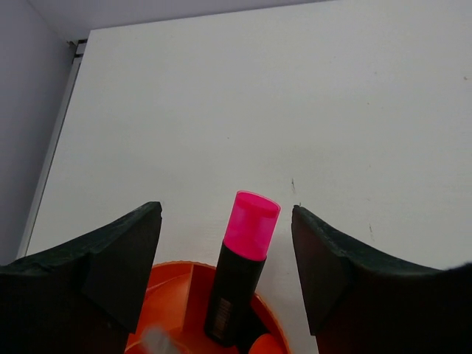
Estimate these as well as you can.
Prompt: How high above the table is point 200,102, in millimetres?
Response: Around 0 mm.

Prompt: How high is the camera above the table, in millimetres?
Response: Around 288 mm.

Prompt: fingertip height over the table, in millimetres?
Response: Around 146 mm.

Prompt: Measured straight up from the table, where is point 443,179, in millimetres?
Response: Around 0 mm.

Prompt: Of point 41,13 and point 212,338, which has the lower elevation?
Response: Point 41,13.

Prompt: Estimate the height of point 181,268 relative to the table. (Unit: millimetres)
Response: Around 93 mm.

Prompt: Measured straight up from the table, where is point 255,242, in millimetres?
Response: Around 130 mm.

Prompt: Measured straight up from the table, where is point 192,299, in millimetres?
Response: Around 90 mm.

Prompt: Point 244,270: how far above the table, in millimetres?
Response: Around 119 mm.

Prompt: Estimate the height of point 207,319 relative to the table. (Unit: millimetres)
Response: Around 87 mm.

